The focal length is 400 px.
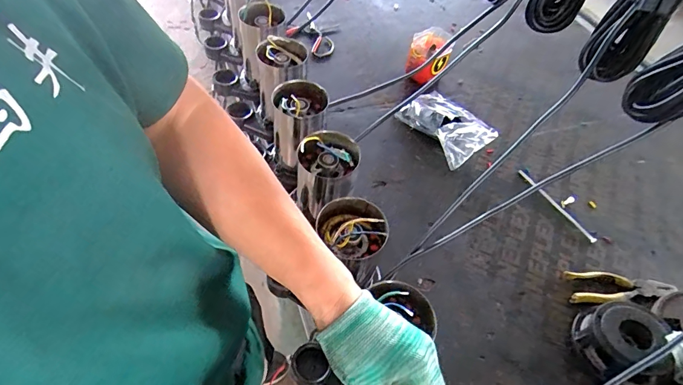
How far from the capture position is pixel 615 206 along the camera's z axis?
81.3cm

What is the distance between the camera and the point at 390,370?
1.078ft

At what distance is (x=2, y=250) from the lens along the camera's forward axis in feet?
0.580

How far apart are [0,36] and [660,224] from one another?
3.279ft

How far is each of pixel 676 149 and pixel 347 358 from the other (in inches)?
39.14

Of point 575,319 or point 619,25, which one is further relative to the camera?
point 575,319

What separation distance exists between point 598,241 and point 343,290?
0.605 meters

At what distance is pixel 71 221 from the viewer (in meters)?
0.210

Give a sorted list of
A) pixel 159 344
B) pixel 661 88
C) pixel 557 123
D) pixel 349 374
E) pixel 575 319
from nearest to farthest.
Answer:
pixel 159 344
pixel 349 374
pixel 661 88
pixel 575 319
pixel 557 123

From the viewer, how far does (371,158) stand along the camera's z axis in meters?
0.814

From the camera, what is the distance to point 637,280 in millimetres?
685

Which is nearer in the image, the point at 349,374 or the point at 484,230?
the point at 349,374

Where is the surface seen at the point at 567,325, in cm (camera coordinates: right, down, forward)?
(35.9, 21.1, 63.7)

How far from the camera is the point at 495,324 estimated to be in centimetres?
63.4

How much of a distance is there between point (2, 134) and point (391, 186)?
0.651 metres

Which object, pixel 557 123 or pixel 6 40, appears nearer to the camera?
pixel 6 40

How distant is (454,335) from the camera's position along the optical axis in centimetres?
61.7

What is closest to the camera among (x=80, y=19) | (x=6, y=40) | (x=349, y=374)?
(x=6, y=40)

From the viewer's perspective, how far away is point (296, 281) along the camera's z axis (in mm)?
363

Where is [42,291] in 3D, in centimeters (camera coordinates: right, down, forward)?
(-14.5, 4.8, 19.5)

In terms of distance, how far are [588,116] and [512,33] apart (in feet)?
1.287

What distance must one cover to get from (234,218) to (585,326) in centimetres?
57.1

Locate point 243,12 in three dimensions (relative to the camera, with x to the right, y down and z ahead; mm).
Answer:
(-186, -343, 766)
